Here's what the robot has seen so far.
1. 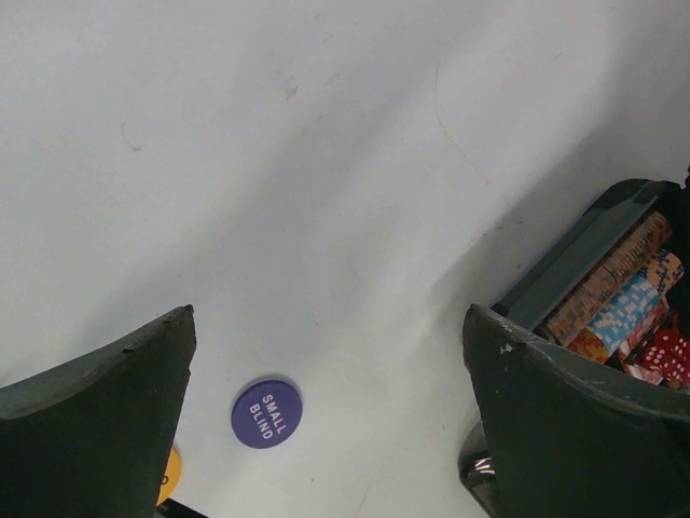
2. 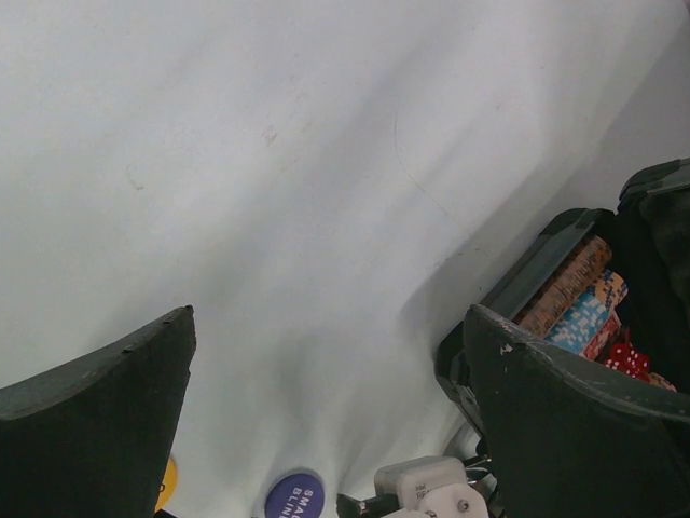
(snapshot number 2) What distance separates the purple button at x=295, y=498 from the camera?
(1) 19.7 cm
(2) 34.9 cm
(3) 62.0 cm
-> (2)
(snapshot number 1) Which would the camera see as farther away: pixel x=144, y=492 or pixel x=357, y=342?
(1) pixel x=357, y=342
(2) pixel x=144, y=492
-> (1)
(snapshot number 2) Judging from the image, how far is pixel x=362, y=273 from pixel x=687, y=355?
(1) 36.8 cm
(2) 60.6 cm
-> (1)
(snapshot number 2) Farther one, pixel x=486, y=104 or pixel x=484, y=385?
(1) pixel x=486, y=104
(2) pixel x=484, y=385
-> (1)
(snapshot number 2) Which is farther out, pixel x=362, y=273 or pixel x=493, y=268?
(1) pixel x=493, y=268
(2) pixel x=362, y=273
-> (1)
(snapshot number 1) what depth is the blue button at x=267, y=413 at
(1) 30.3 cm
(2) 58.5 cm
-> (1)
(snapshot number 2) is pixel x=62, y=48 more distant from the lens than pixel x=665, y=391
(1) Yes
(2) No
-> (1)
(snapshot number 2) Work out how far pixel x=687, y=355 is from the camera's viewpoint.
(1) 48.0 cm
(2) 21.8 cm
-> (1)
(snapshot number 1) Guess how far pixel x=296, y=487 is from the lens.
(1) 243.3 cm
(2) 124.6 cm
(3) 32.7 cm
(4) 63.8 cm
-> (3)
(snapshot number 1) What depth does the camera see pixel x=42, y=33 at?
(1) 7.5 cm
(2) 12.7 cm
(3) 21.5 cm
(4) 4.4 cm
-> (3)
